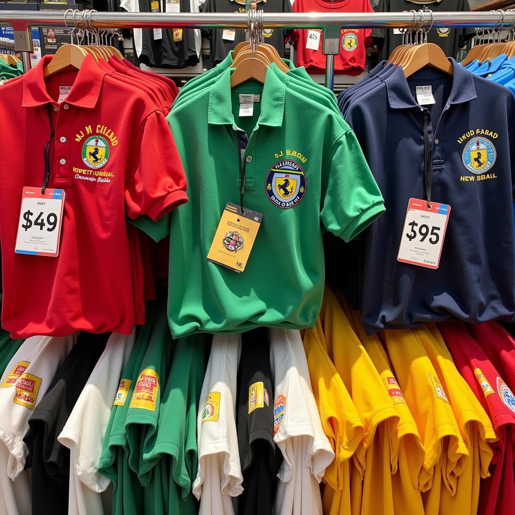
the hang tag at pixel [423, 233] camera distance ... 42.2 inches
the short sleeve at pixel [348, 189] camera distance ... 39.2 inches
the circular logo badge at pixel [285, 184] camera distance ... 40.8 inches
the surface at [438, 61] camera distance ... 43.6 inches
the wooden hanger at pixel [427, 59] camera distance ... 43.3 inches
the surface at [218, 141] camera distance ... 41.2 inches
